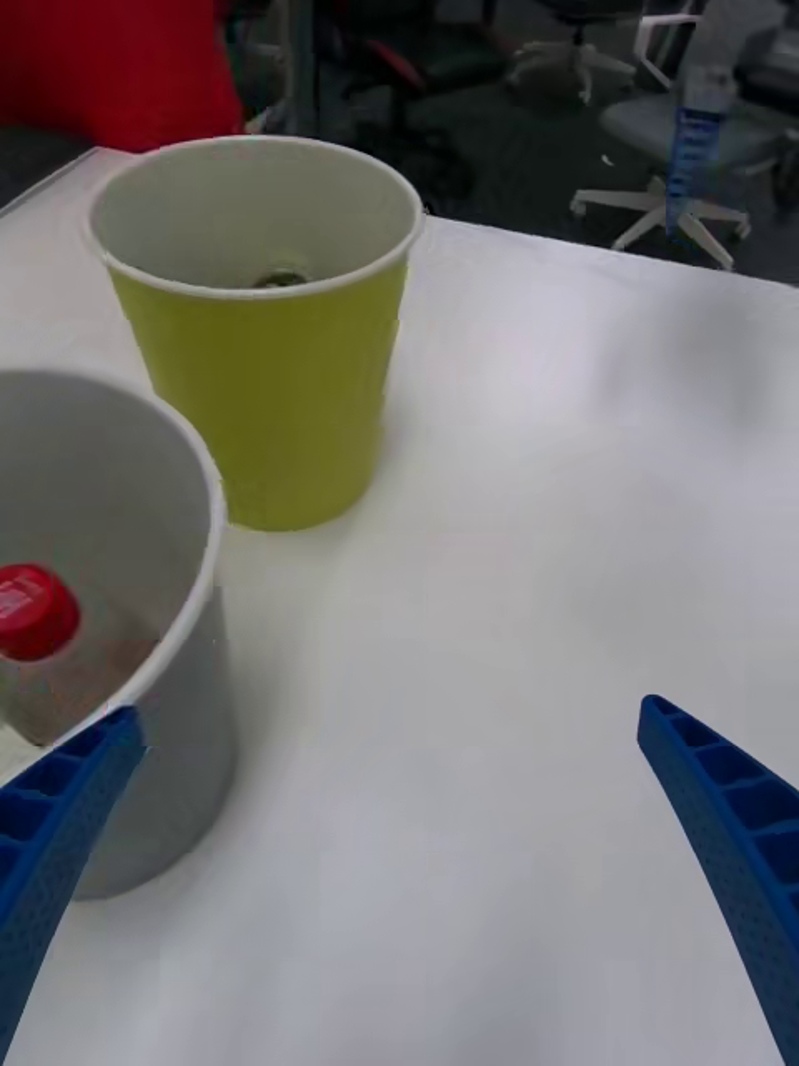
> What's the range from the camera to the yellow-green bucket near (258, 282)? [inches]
20.7 inches.
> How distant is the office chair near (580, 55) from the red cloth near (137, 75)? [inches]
139.9 inches.
